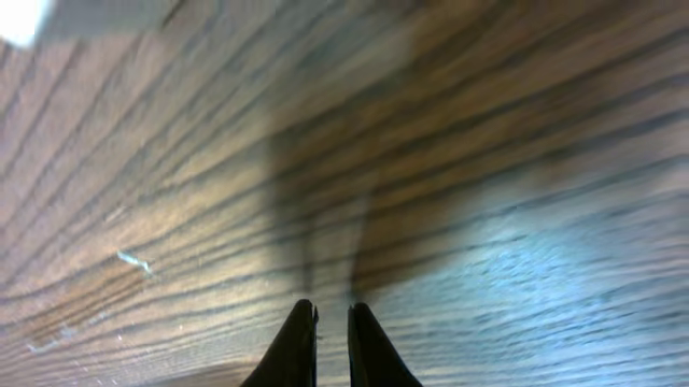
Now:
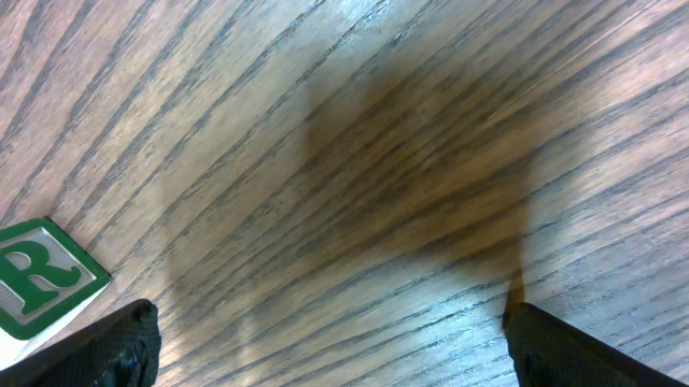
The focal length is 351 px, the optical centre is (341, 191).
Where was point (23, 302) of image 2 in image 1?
out of view
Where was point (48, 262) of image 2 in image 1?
out of view
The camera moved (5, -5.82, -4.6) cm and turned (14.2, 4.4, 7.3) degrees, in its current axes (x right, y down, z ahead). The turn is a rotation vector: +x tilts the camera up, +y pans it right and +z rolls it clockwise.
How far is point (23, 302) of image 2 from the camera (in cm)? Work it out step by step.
In image 1: out of view, so can't triangulate
Depth by eye ≈ 9.1 cm
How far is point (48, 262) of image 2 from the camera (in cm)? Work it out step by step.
In image 1: out of view, so can't triangulate
Depth by eye ≈ 10.2 cm
